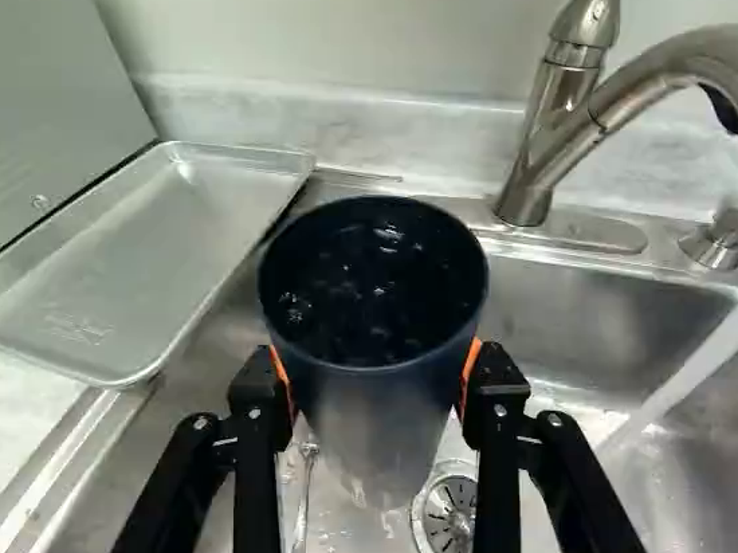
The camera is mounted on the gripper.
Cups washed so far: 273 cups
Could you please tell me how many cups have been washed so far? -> So far, 273 cups have been washed.
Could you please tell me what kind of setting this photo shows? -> It shows a stainless steel sink with a counter beside it.
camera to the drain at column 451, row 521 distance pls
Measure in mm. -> 352 mm.
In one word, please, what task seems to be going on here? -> Washing
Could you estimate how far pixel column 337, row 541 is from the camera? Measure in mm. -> 334 mm.
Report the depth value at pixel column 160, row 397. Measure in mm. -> 225 mm.
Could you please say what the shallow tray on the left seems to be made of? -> Silvery metal
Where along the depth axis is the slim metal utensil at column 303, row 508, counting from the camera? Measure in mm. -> 349 mm.
